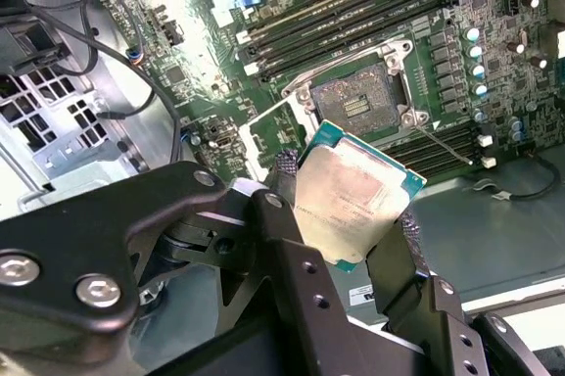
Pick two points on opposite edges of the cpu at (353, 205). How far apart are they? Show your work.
Actual size ≈ 4.1 cm
Endpoints: (296, 170), (389, 228)
Size in the image = √((389 - 296)² + (228 - 170)²) = 110 px
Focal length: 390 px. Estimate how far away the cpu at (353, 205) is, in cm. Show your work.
Depth = focal length × actual size / size in the image = 390 × 4.1 / 110 = 14.5 cm
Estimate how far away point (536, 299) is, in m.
0.217
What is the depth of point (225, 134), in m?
0.322
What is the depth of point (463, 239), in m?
0.281
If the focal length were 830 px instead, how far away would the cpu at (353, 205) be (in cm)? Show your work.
Depth = focal length × actual size / size in the image = 830 × 4.1 / 110 = 30.9 cm
